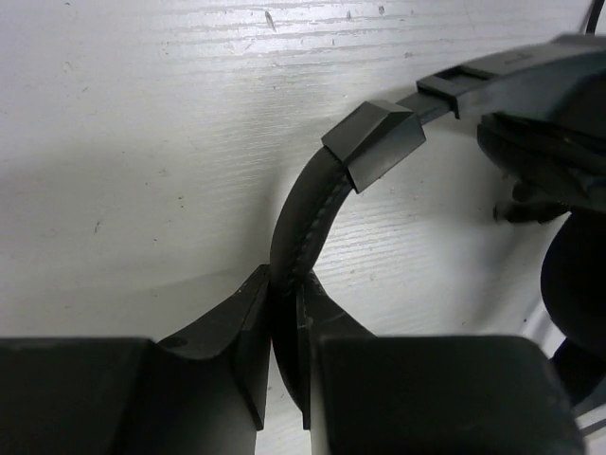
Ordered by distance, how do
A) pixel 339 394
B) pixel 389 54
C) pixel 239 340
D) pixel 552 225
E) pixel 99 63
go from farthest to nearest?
pixel 552 225, pixel 389 54, pixel 99 63, pixel 239 340, pixel 339 394

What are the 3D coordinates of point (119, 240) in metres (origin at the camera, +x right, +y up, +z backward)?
(-0.067, -0.003, -0.133)

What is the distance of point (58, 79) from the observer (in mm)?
114

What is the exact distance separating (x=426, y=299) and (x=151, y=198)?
139 millimetres

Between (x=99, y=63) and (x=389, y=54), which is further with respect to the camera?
(x=389, y=54)

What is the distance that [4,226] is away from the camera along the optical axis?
120 mm

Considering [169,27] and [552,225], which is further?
[552,225]

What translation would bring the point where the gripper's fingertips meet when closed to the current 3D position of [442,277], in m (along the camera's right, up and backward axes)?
(0.076, -0.006, -0.039)

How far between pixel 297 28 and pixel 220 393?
124 mm

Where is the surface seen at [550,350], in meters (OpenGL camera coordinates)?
(0.158, -0.075, -0.236)

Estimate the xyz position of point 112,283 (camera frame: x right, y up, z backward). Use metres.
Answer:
(-0.072, -0.019, -0.137)

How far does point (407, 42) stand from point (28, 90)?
13.4 cm

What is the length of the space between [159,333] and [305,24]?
131 millimetres

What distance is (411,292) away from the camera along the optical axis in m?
0.185

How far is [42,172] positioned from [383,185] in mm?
127

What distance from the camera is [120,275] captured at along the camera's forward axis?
13.7 centimetres

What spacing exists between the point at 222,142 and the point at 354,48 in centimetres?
6.2

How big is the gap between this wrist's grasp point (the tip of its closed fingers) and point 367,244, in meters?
0.041

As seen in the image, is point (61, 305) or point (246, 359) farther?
point (61, 305)

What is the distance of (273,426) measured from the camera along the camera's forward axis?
18.1 cm

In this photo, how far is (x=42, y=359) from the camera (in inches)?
1.28

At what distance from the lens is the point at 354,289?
173 mm

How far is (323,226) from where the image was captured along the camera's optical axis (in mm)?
109

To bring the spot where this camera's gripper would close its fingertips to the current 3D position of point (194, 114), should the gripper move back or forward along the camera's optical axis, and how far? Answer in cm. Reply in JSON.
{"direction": "back", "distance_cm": 2.0}

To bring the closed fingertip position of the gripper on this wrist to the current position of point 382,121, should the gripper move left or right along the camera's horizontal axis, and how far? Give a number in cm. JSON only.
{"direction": "right", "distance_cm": 2.8}

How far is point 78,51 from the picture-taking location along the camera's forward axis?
0.113 meters

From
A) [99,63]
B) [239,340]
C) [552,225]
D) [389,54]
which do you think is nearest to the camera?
[239,340]
